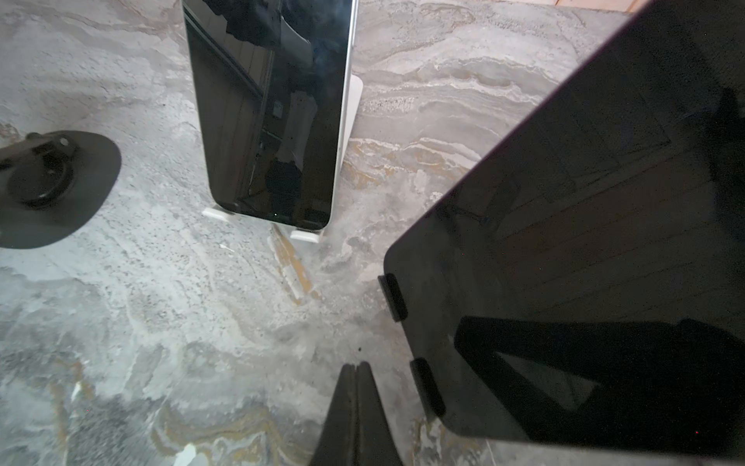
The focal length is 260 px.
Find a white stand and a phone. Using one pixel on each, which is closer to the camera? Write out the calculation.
White stand: pixel (215, 212), depth: about 14.4 cm
Phone: pixel (270, 52), depth: about 10.7 cm
Compare the depths: 10.7 < 14.4
Closer: phone
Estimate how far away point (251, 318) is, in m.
0.139
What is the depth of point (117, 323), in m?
0.136
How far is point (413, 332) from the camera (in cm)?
11.1
